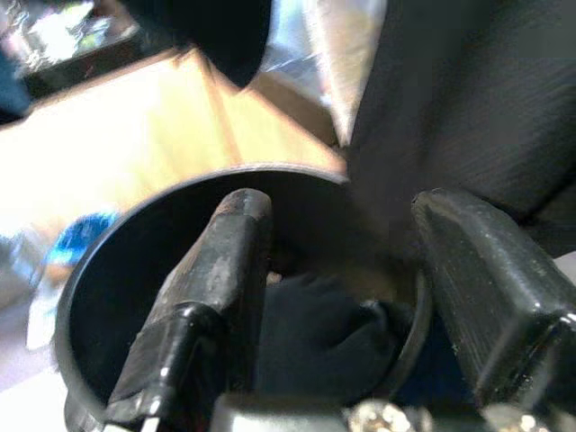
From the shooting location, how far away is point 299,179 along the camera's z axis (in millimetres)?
371

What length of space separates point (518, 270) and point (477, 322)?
14 mm

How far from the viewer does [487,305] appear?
0.065 meters

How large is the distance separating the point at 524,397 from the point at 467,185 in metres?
0.058

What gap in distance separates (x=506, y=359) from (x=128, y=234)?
368 mm

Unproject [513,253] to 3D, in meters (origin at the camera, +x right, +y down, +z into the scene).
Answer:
(0.039, 0.008, 0.062)

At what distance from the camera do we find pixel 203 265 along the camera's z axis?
62 millimetres

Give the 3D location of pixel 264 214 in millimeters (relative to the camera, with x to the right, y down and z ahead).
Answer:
(-5, 1, 83)

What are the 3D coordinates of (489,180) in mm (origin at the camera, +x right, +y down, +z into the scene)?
(53, -8, 95)

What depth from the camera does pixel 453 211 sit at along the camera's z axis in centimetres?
7.7

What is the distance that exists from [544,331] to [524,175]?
0.161 ft

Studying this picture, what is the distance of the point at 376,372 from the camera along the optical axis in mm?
211

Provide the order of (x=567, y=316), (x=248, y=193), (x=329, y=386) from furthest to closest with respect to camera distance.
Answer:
(x=329, y=386) → (x=248, y=193) → (x=567, y=316)

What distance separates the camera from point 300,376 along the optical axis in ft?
0.678

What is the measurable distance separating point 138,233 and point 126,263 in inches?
1.28

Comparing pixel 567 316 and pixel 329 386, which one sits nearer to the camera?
pixel 567 316

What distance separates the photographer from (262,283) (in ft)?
0.253

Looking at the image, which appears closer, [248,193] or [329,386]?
[248,193]

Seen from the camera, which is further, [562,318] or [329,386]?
[329,386]

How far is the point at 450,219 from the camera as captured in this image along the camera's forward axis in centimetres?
7.8

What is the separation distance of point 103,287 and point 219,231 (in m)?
0.330

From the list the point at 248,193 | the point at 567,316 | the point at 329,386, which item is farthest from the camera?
the point at 329,386

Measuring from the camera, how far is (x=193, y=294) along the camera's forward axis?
0.057 meters
